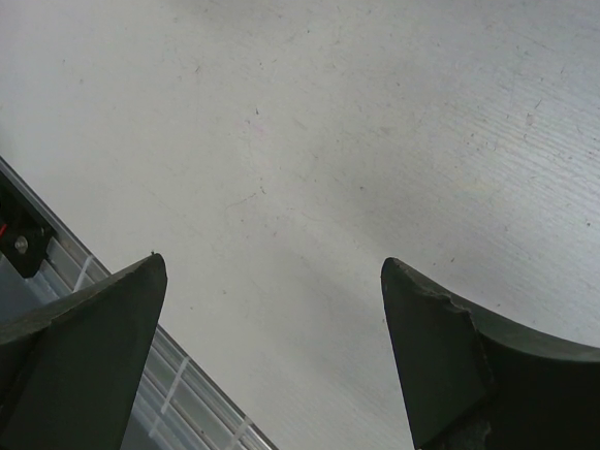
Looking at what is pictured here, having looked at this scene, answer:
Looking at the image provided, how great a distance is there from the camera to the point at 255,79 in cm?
29.3

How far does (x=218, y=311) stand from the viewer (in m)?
0.321

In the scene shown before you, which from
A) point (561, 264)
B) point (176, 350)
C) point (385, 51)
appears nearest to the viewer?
point (561, 264)

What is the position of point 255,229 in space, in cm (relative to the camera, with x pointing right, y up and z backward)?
(-3.3, -0.3, -30.1)

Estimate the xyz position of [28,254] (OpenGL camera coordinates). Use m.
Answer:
(-0.289, -0.031, -0.418)

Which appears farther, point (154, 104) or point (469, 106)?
point (154, 104)

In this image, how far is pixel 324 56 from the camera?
26.9cm

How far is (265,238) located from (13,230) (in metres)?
0.315

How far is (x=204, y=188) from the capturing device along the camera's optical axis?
1.049 feet

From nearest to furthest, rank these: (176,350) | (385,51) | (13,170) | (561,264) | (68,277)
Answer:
(561,264) → (385,51) → (176,350) → (68,277) → (13,170)

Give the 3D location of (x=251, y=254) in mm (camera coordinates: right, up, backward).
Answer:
(-37, -22, -304)

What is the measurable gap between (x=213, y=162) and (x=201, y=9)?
0.120 meters

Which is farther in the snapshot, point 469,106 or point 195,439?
point 195,439

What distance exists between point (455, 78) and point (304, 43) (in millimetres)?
104

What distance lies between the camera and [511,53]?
0.221 meters

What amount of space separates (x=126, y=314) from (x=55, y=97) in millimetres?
381

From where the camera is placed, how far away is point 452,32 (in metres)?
0.233

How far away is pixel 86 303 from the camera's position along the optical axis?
0.094 meters

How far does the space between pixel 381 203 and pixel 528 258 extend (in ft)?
0.286

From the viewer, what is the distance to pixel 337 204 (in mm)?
272

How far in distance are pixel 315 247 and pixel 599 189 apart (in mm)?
163

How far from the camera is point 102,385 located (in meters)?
0.099

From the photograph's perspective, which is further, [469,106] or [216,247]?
[216,247]
